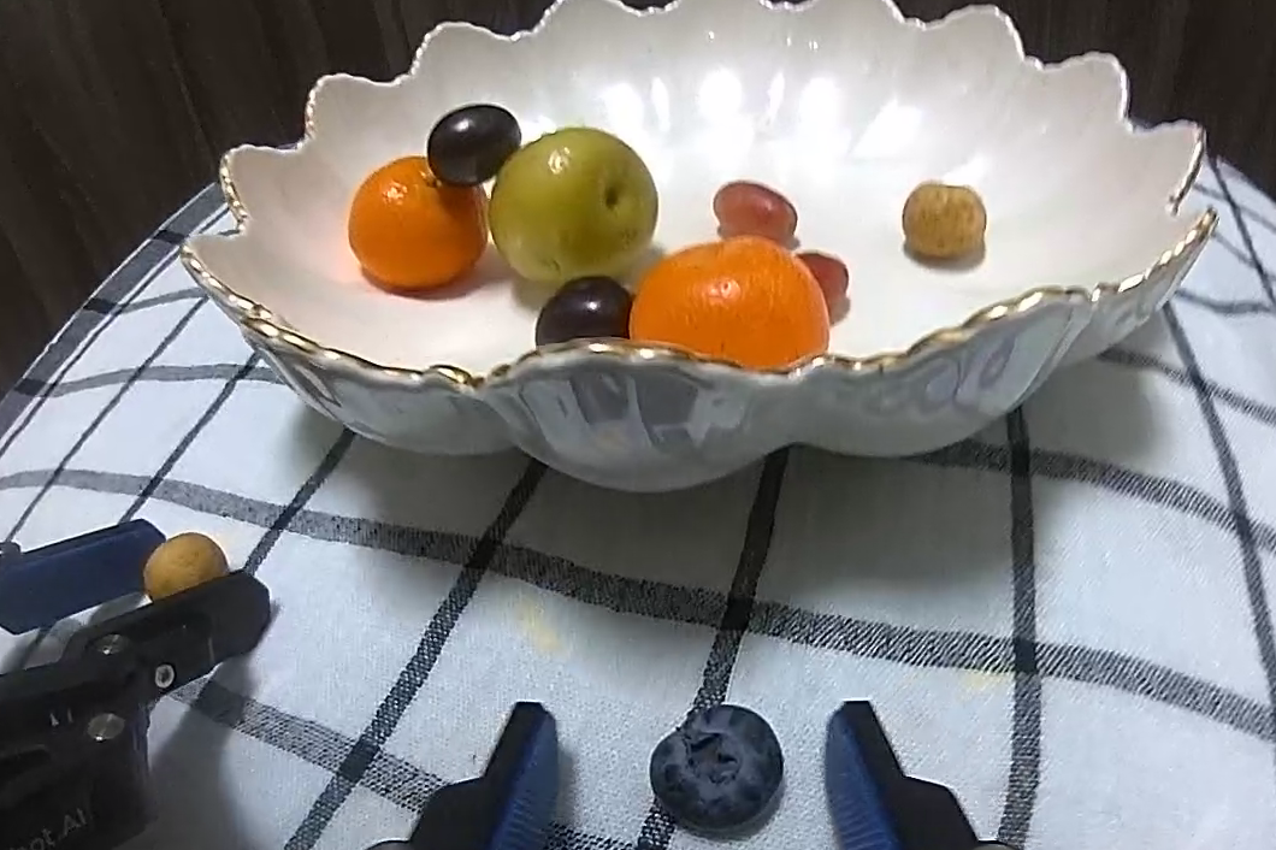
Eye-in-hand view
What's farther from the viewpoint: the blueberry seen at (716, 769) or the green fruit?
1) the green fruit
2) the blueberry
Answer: 1
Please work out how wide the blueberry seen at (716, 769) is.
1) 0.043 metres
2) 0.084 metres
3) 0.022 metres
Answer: 3
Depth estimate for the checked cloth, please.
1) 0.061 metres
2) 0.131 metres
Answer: 2
